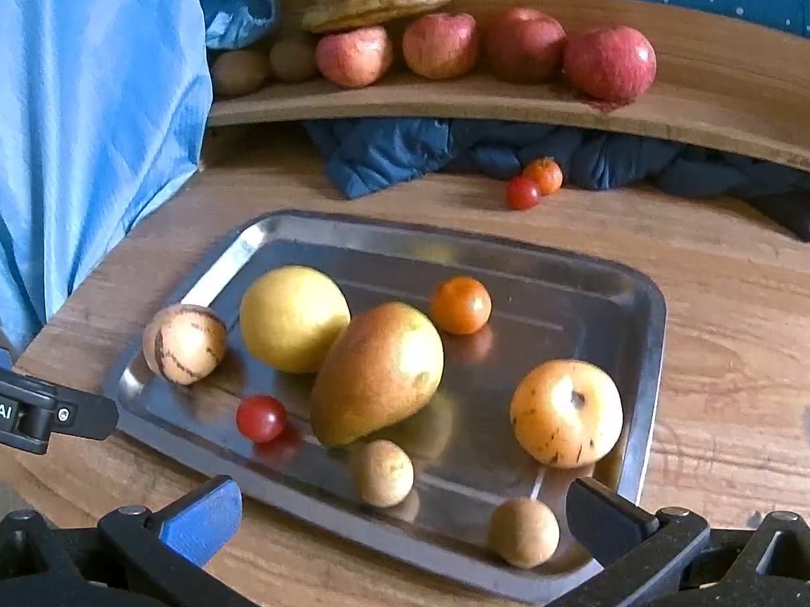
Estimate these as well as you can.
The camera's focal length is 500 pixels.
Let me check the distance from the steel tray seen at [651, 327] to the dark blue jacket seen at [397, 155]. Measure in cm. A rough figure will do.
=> 24 cm
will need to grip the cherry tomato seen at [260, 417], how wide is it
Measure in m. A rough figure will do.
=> 0.03 m
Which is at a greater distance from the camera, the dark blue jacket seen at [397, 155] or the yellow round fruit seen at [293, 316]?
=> The dark blue jacket
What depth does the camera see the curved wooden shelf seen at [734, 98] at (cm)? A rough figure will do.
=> 31 cm
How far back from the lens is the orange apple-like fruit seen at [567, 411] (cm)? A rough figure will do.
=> 19 cm
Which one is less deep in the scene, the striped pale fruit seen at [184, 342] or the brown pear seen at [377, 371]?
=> The brown pear
